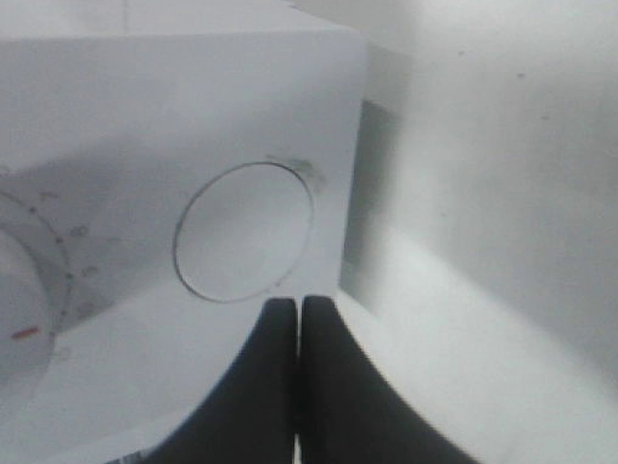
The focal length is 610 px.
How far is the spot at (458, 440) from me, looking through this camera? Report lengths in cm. Depth: 15.8 cm.
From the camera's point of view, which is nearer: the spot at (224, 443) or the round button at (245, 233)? The closer one is the spot at (224, 443).
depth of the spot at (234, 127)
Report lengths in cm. It's roughly 12.4 cm from the lens.
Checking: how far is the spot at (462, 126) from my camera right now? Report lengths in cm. 13.6 cm.
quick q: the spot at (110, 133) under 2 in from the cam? no
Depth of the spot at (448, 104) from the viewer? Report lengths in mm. It's roughly 138 mm from the lens.
